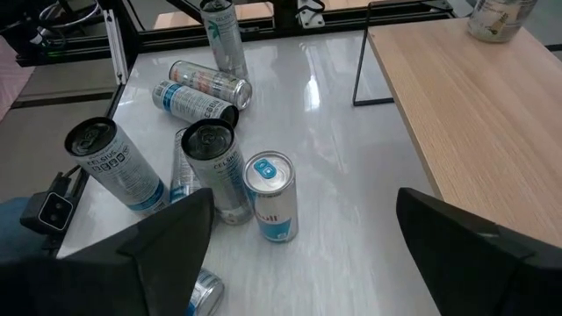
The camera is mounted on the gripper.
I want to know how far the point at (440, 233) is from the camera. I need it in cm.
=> I'd say 8.3 centimetres.
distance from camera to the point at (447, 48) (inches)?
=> Approximately 14.0 inches.
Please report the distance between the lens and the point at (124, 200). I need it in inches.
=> The camera is 14.1 inches from the point at (124, 200).
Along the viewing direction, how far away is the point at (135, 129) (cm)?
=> Roughly 52.0 centimetres.
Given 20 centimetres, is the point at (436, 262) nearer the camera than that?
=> yes
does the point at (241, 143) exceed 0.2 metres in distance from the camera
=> yes
